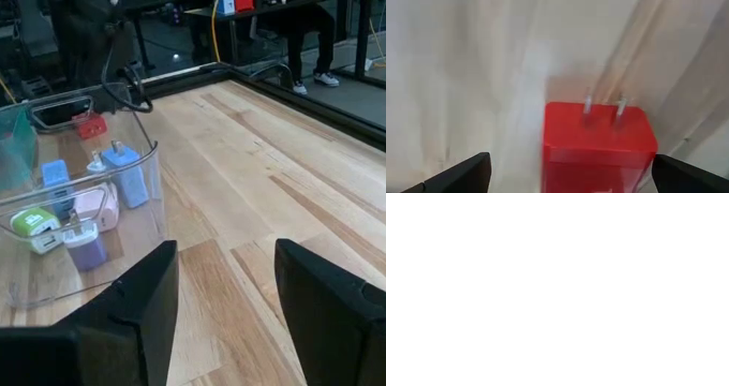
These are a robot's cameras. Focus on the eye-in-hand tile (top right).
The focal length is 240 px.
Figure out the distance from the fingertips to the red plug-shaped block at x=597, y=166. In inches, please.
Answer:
0.5 inches.
